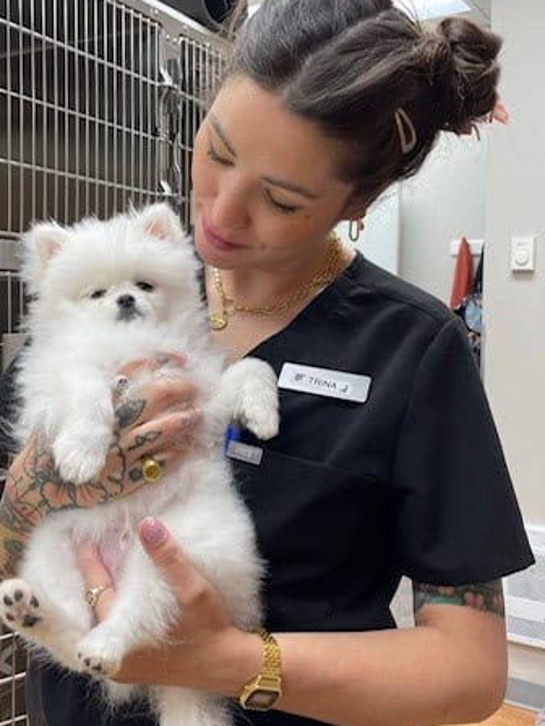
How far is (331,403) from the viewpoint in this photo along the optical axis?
0.88 m

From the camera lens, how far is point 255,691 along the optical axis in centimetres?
77

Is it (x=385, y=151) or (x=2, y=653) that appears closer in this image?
(x=385, y=151)

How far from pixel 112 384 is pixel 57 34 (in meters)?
1.01

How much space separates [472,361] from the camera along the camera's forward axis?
2.87ft

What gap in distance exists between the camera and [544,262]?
2847mm

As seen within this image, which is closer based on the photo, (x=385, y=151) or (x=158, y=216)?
(x=385, y=151)

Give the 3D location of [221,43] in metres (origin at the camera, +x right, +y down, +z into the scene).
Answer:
(-0.14, -0.86, 2.11)

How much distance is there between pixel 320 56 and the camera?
820 mm

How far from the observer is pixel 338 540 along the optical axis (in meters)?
0.84

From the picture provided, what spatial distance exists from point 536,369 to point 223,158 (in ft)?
7.40

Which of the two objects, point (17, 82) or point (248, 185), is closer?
point (248, 185)

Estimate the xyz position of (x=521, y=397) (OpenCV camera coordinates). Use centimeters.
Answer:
(90, 12, 291)

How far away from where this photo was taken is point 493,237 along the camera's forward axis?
9.63 ft

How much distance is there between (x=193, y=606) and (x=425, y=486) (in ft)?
0.86

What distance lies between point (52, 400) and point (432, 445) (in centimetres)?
51

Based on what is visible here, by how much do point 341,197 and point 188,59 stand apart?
1349mm

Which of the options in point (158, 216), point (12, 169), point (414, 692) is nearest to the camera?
point (414, 692)

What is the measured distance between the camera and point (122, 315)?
45.7 inches

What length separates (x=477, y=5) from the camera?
12.0ft

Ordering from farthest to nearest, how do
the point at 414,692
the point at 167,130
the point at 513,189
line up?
the point at 513,189 > the point at 167,130 > the point at 414,692

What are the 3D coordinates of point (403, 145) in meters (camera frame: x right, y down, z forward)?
(0.15, -0.25, 0.90)

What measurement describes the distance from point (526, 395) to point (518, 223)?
24.4 inches
